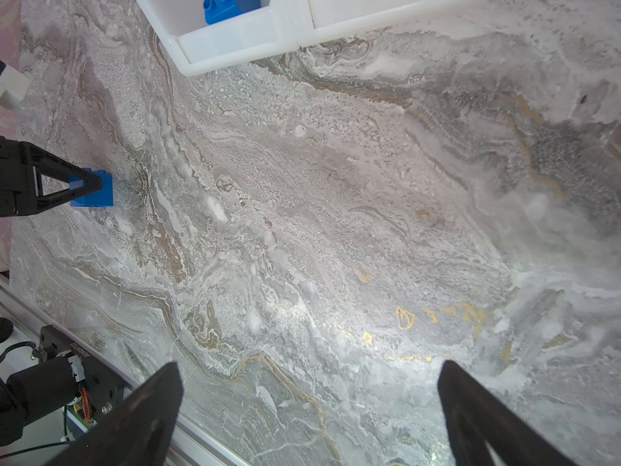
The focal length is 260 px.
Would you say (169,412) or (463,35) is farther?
(463,35)

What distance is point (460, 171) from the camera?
0.594 feet

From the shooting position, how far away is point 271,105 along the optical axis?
0.237m

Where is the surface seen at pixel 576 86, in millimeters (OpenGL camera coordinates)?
(158, 82, -154)

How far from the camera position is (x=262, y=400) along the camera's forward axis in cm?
25.9

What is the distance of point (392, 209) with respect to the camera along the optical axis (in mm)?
200

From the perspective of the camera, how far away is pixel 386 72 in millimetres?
196

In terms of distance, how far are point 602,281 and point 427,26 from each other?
18.8cm

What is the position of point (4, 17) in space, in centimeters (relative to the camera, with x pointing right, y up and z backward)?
(-53.1, 35.0, -44.0)

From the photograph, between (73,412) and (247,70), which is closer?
(247,70)

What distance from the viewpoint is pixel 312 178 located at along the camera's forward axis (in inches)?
8.84

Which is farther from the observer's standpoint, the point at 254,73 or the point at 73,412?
the point at 73,412

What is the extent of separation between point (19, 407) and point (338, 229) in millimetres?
420

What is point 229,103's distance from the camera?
0.255 metres

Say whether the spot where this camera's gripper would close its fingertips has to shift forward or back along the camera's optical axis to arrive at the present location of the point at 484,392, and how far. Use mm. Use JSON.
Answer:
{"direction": "back", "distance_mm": 18}

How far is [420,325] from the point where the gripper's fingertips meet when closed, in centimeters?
13.2

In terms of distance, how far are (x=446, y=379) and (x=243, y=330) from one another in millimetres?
211

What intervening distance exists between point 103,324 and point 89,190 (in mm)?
175

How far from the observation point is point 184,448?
0.306 m

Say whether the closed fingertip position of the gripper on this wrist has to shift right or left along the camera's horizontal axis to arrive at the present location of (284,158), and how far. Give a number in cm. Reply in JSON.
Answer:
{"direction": "left", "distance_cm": 2.2}

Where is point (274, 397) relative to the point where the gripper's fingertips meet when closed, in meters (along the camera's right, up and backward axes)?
(-0.032, -0.098, -0.157)

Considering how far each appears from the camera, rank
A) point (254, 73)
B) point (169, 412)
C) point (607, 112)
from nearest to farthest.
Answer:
point (169, 412) < point (607, 112) < point (254, 73)

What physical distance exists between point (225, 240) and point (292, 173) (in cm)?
9.7

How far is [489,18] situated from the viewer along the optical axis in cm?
16.9

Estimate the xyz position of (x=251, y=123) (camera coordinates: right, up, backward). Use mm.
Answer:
(-56, 98, -246)

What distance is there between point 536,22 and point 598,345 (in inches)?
7.36

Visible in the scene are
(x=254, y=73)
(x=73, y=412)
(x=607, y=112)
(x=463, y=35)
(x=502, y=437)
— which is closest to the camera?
(x=502, y=437)
